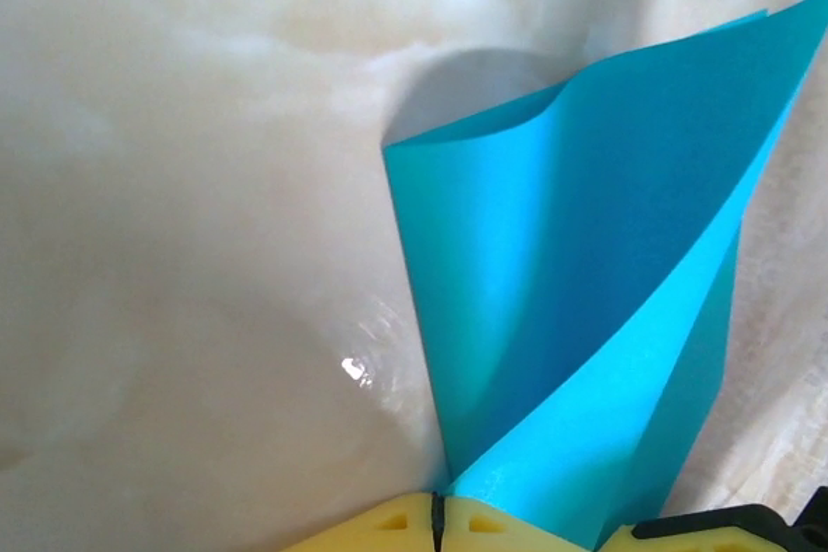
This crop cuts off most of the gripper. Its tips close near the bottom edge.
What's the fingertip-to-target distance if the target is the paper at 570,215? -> 5.6 cm.
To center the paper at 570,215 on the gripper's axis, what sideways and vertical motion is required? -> Right 2.1 cm / up 4.9 cm.
